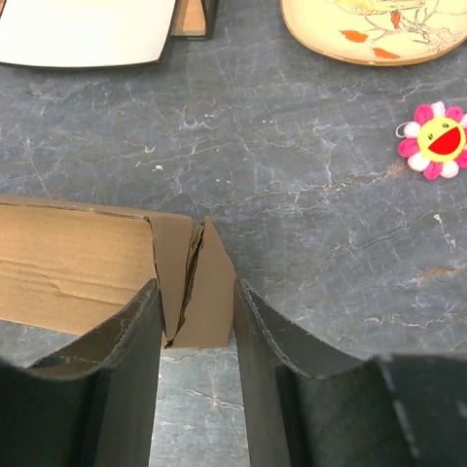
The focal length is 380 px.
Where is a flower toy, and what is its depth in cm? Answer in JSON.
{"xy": [440, 145], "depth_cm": 33.1}
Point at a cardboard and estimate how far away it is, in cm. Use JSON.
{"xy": [44, 263], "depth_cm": 18.7}
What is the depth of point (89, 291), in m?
0.180
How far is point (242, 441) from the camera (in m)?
0.318
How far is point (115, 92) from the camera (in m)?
0.426
